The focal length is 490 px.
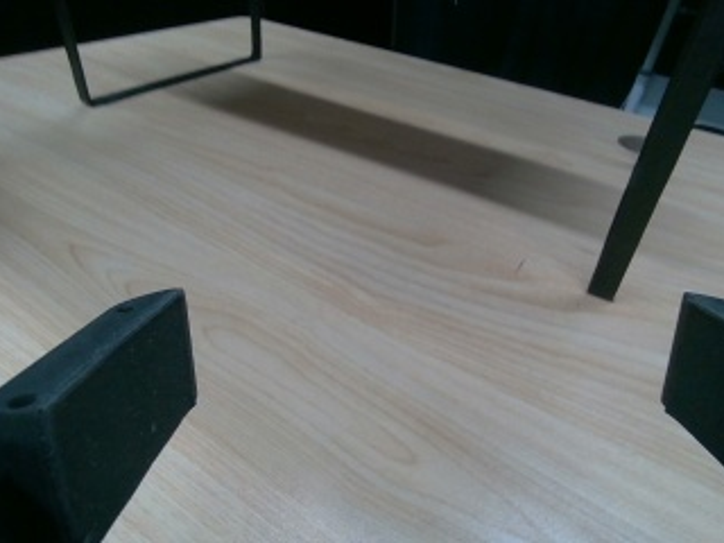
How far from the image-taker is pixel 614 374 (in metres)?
0.167

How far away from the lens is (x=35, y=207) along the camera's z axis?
0.225 metres

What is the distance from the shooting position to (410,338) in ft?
0.575

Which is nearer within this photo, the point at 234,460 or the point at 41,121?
the point at 234,460

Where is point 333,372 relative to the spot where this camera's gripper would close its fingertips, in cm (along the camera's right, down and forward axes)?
(-2.3, 2.6, 4.9)

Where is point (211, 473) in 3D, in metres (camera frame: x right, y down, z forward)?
(-0.040, 0.053, 0.131)

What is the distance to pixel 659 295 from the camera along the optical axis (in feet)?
0.668

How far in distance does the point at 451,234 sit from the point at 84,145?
20.6cm

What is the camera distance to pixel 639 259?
0.225 m

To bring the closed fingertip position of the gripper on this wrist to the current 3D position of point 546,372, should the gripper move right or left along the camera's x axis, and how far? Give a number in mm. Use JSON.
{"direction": "right", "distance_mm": 50}

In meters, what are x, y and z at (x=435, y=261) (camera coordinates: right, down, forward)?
(0.032, -0.004, 0.212)

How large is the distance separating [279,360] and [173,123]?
8.20 inches

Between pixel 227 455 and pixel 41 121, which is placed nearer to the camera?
pixel 227 455

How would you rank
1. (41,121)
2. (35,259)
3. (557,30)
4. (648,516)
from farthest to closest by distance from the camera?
(557,30) → (41,121) → (35,259) → (648,516)

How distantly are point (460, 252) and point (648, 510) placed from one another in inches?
4.74

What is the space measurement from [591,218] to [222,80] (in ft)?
0.928

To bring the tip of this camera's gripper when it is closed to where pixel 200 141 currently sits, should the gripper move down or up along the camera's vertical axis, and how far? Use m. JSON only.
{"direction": "up", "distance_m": 0.082}

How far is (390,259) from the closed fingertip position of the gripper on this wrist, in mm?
100

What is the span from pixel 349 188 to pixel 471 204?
6.4cm

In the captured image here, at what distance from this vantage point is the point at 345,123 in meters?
0.326

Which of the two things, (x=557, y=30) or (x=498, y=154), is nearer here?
(x=498, y=154)

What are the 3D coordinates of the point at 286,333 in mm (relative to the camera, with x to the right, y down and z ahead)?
(-26, 22, 173)

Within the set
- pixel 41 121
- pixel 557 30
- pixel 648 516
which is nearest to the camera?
pixel 648 516

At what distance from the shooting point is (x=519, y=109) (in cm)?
37.4

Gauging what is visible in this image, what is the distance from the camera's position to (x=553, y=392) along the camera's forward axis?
0.159 metres

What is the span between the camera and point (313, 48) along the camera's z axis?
1.513 ft

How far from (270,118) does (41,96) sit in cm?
14.9
